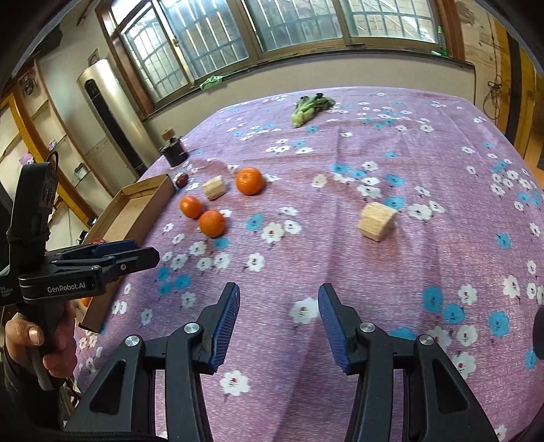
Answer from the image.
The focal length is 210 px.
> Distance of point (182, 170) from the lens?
0.421 m
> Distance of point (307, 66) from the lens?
0.948 m
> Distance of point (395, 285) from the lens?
0.145 m
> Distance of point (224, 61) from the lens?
1.216 m
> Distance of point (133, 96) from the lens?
1.384 m
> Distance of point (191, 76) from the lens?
1.283 m
